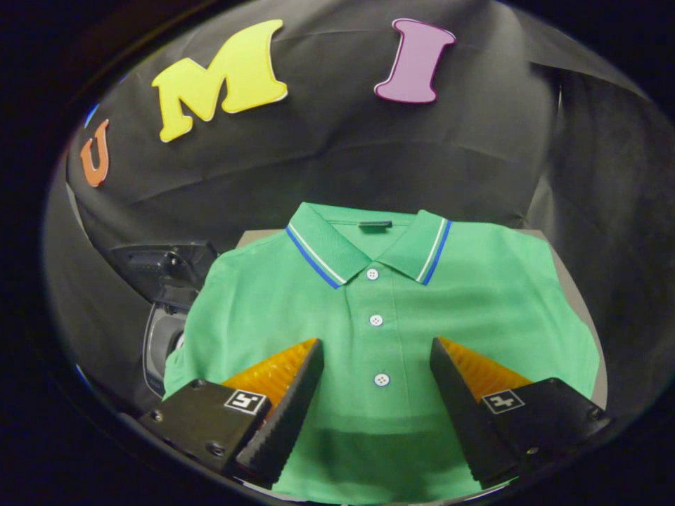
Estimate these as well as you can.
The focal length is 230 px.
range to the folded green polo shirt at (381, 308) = 141 mm
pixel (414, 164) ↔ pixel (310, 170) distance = 241 mm
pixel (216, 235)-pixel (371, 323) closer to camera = pixel (371, 323)
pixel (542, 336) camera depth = 94 mm
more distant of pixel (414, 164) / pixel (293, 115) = pixel (414, 164)
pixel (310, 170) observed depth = 503 mm
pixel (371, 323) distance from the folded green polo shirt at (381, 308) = 13 mm
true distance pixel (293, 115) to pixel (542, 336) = 559 mm
